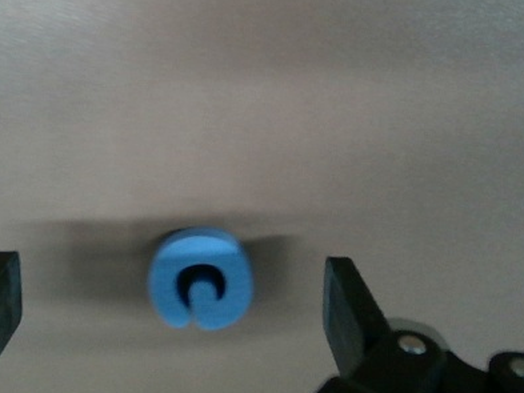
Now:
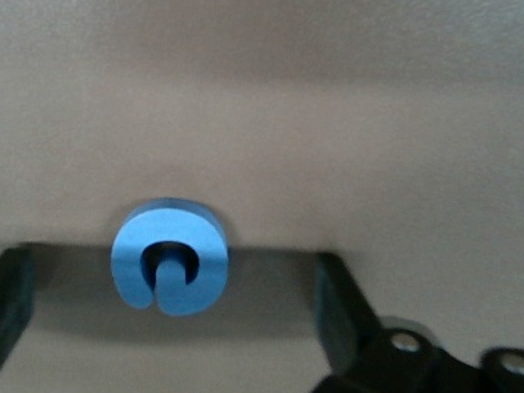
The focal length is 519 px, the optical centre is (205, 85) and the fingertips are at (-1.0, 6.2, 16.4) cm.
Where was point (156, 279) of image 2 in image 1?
[190, 299]
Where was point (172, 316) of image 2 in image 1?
[208, 330]
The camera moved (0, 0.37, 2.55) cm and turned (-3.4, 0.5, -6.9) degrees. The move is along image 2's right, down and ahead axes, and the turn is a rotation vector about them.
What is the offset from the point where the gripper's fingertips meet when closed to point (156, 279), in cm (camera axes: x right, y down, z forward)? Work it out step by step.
Match in image 1: (190, 299)
Lens distortion: small
With the camera's turn undone = (190, 299) rotated by (3.4, -0.5, 6.9) degrees = (163, 260)
Parallax in y = 260 - 279 = -19 px
Pixels from centre = 260 - 85 = 175 px
Depth = (focal length * move down - pixels from centre * move ahead) / parallax = (519 * 0.37 - 175 * 2.55) / (-19) = (192.03 - 446.25) / (-19) = -254.22 / (-19) = 13.4 cm
Right of the camera = (x - centre x) * depth / focal length = (156 - 205) * 13.4 / 519 = -1.3 cm
Down from the camera = (y - centre y) * depth / focal length = (279 - 85) * 13.4 / 519 = 5.0 cm
From the fingertips = (right, down, depth) - fingertips = (-1.3, 5.0, 13.4) - (-1.0, 6.2, 16.4) = (-0.3, -1.2, -3.0) cm
Is that point where the fingertips would close? maybe
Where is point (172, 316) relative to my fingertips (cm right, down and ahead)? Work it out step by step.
Match in image 1: (208, 330)
Lens distortion: small
With the camera's turn undone = (208, 330) rotated by (3.4, -0.5, 6.9) degrees = (177, 292)
Parallax in y = 292 - 316 = -24 px
Pixels from centre = 292 - 85 = 207 px
Depth = (focal length * move down - pixels from centre * move ahead) / parallax = (519 * 0.37 - 207 * 2.55) / (-24) = (192.03 - 527.85) / (-24) = -335.82 / (-24) = 14.0 cm
Right of the camera = (x - centre x) * depth / focal length = (172 - 205) * 14.0 / 519 = -0.9 cm
Down from the camera = (y - centre y) * depth / focal length = (316 - 85) * 14.0 / 519 = 6.2 cm
From the fingertips = (right, down, depth) - fingertips = (-0.9, 6.2, 14.0) - (-1.0, 6.2, 16.4) = (0.1, 0.0, -2.4) cm
Is that point where the fingertips would close? yes
